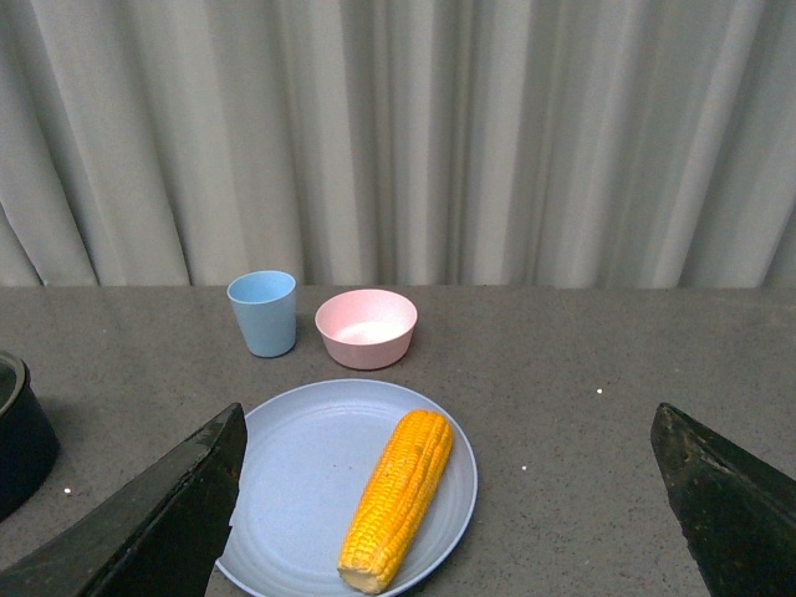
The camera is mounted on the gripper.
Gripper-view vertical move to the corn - down
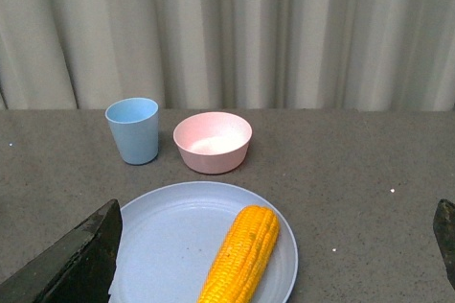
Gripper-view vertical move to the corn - down
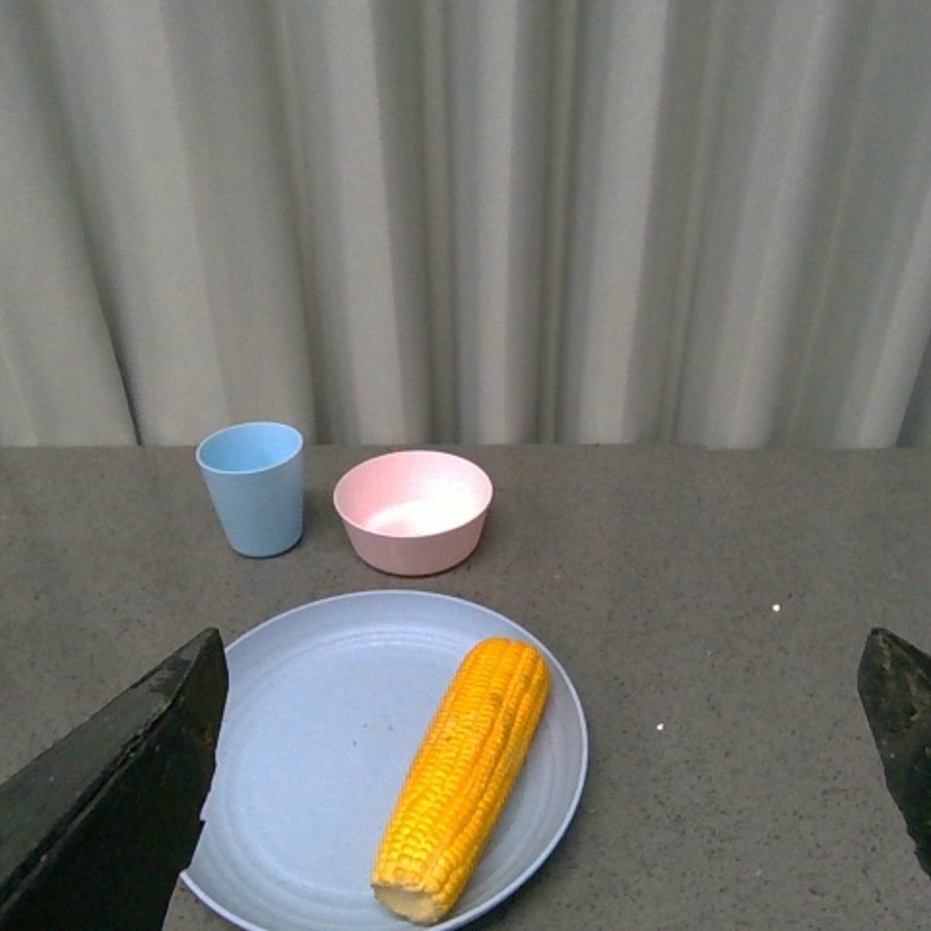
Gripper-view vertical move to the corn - down
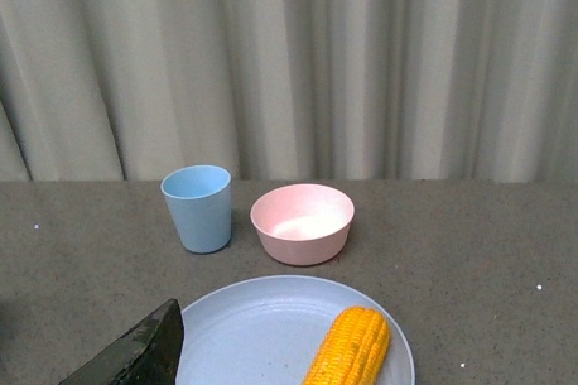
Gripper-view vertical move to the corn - down
